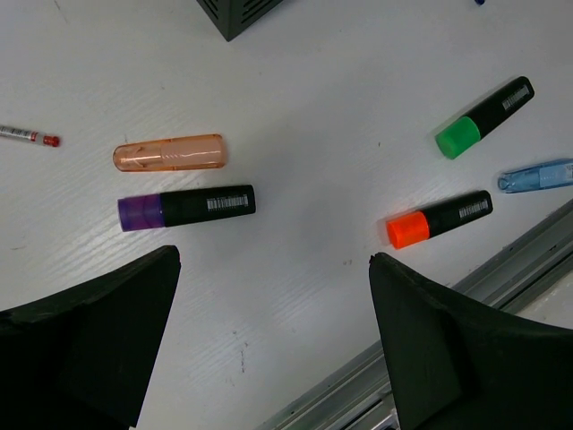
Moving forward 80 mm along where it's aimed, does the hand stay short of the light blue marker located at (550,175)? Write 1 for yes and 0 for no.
1
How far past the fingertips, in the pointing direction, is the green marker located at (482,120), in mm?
That'd be 185 mm.
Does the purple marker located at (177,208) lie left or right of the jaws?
Should be left.
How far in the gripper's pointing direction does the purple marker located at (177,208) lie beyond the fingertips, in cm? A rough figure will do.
The purple marker located at (177,208) is 9 cm ahead.
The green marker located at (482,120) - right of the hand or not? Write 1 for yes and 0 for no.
1
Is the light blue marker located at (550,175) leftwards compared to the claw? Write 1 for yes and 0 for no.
0
